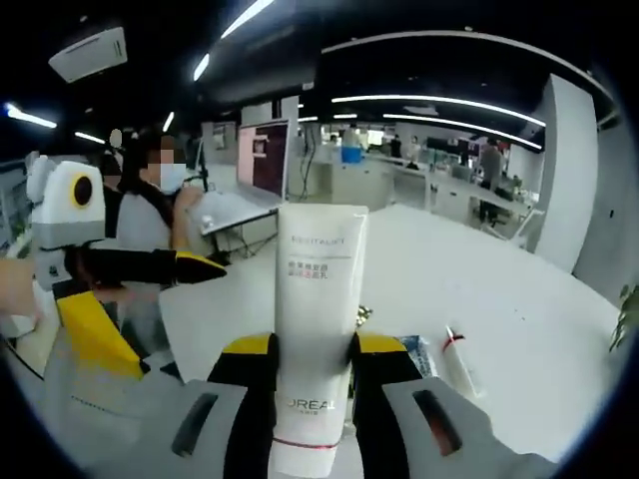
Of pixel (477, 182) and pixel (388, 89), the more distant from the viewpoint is pixel (388, 89).
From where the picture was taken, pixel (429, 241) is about 0.7 metres away.
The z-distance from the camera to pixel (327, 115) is 4.7 metres.
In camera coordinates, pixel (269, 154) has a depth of 0.6 metres.
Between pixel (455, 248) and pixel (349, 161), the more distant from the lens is pixel (349, 161).
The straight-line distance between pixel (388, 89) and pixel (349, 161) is 2.5 metres.
